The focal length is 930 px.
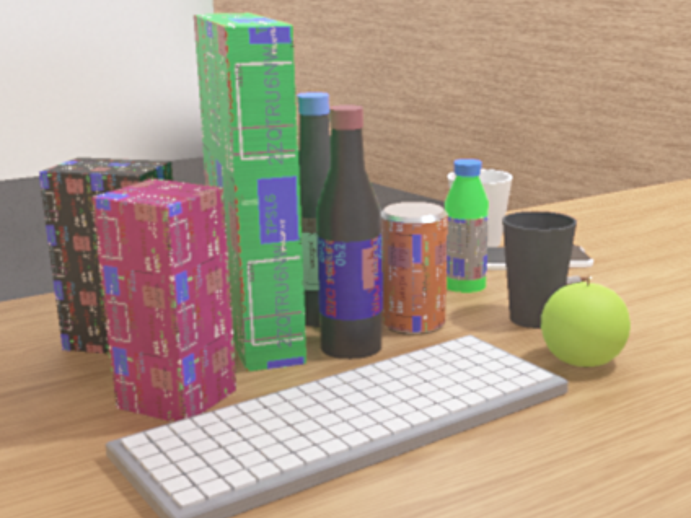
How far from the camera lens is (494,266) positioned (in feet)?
3.664

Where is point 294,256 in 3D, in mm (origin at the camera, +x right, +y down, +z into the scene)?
(-45, -2, 836)

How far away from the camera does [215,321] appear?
0.779m

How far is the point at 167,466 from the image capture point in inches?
26.21

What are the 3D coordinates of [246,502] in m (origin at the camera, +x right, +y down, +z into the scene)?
(-0.067, 0.165, 0.633)

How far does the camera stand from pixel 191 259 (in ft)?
2.429

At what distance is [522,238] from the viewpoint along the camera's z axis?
906 millimetres

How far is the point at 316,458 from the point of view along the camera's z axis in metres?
0.670

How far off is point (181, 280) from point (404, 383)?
0.204m

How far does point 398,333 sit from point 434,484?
11.30 inches

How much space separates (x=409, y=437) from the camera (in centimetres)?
70.3

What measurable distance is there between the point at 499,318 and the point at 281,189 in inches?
11.50

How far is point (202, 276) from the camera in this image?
756 millimetres

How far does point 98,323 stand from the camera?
35.31 inches

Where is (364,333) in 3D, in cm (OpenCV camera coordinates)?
(1.8, 6.9, 87.2)
